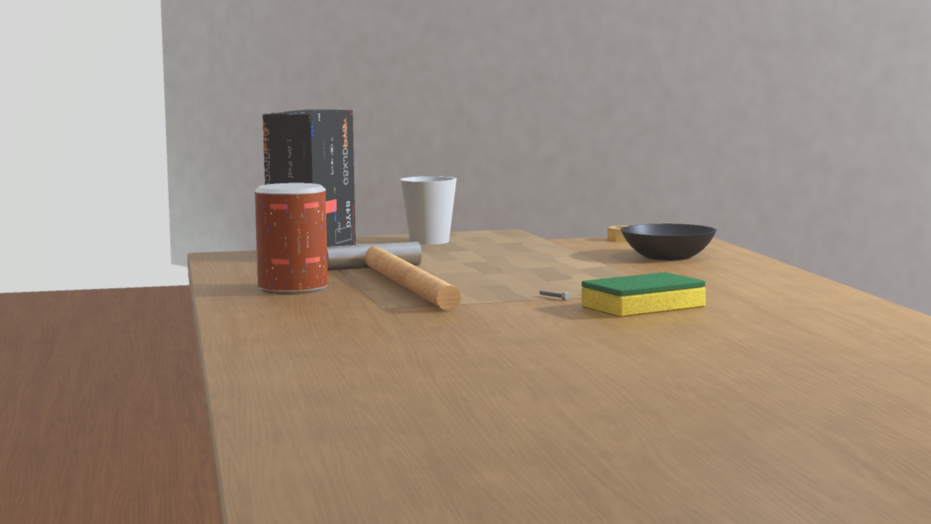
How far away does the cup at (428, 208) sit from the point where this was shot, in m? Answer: 1.93 metres.
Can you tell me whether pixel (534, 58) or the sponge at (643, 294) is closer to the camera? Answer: The sponge at (643, 294).
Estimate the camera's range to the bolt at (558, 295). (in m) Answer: 1.54 metres.
